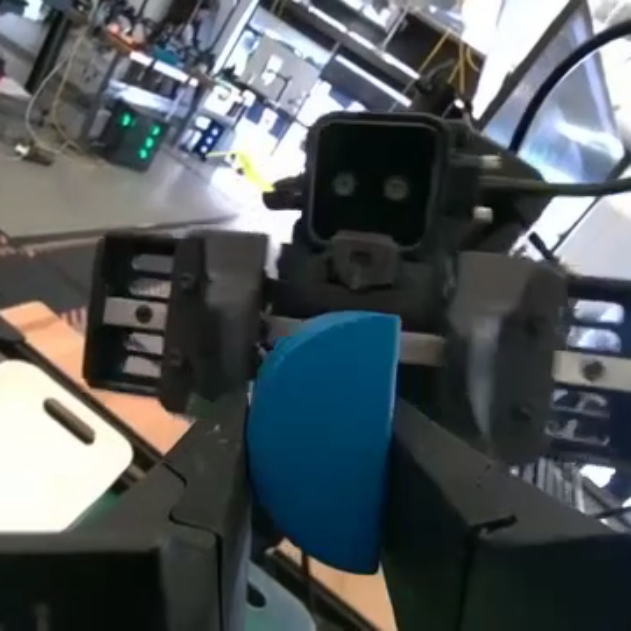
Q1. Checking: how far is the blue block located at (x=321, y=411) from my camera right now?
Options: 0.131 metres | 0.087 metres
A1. 0.087 metres

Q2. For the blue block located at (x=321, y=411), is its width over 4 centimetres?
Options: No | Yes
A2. No

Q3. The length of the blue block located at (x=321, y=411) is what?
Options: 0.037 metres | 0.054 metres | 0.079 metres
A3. 0.037 metres

